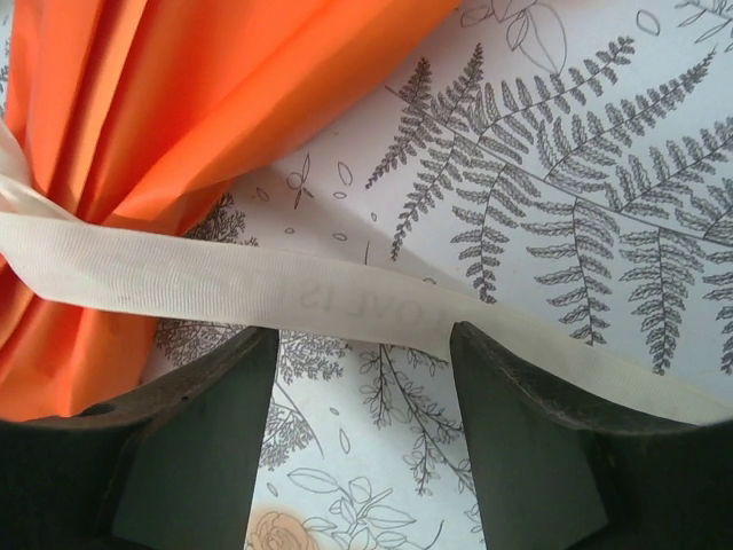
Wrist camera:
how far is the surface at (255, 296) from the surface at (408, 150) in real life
73 millimeters
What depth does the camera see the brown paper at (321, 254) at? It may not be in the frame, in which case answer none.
none
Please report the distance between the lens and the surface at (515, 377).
95 millimeters
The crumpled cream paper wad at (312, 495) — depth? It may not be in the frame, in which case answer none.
none
